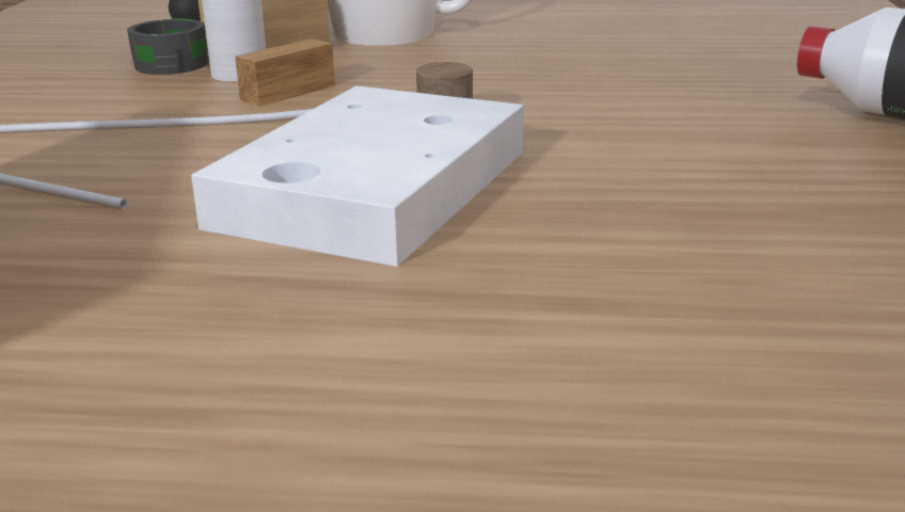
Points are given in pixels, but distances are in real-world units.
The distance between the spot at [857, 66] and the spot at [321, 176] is 12.5 inches.
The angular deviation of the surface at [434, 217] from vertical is 0 deg.
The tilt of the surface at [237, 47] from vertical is 0 deg.
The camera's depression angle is 26 deg.
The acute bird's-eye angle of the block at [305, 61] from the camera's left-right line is 46 deg.
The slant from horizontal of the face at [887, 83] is 81 deg.
